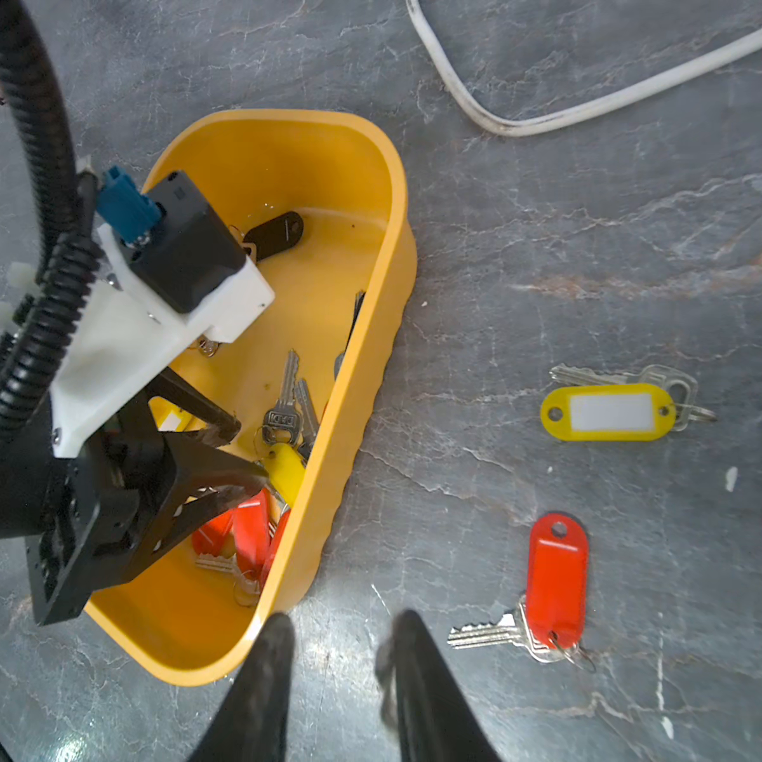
From the camera's view, does putting your hand on the left side of the yellow-tagged key located at [619, 411] and pushing move the yellow-tagged key located at [619, 411] toward the silver key located at [280, 419]?
Answer:
no
Scanning the image like a line of English text, which would you come to first, the silver key located at [280, 419] or the red-tagged key located at [555, 596]?
Answer:
the silver key
Taking leftward in the camera view as positive, is the sideways position of the red-tagged key located at [555, 596] minus that of the gripper positive or negative?
Answer:
negative
